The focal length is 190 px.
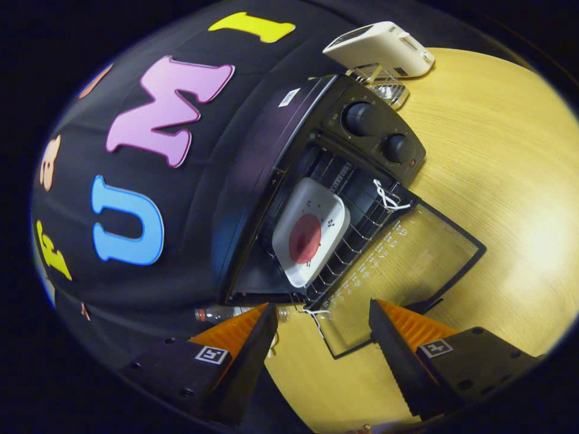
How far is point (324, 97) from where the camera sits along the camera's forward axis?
0.12 m

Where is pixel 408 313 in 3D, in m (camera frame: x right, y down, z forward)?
(0.076, 0.076, 0.097)

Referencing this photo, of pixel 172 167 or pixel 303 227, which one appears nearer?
pixel 303 227

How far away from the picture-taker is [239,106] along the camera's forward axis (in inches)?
17.16

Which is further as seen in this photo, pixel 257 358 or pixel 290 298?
pixel 290 298

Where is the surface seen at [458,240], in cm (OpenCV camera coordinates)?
(19.2, 3.2, 16.0)

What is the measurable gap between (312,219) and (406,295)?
18.4 centimetres

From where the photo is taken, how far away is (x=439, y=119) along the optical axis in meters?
0.20

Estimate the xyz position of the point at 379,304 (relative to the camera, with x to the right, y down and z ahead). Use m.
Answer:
(0.063, 0.075, 0.118)

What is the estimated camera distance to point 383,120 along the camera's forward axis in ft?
0.48

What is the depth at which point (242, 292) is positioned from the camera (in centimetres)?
29.4

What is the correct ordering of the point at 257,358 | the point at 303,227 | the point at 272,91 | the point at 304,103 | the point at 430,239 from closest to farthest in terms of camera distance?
the point at 257,358
the point at 304,103
the point at 430,239
the point at 303,227
the point at 272,91

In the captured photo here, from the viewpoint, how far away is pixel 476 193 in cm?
15.0

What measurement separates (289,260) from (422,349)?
26.7cm

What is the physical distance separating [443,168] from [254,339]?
293 mm

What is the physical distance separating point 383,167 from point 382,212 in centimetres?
7.0

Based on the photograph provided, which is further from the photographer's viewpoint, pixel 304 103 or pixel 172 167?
pixel 172 167

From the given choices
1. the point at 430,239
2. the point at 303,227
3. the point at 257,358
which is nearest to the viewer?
the point at 257,358

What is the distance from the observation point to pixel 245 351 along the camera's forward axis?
0.08 meters

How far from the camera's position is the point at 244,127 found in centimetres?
46.1

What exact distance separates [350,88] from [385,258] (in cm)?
22.7

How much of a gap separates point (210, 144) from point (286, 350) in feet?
1.96

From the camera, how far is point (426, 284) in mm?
175
